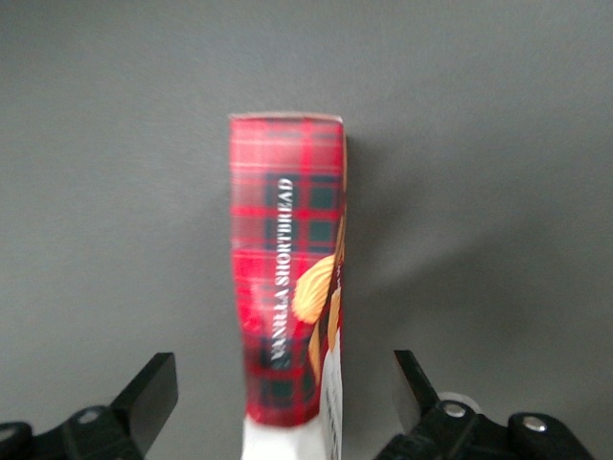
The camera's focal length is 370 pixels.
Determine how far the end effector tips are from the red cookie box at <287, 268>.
54 millimeters

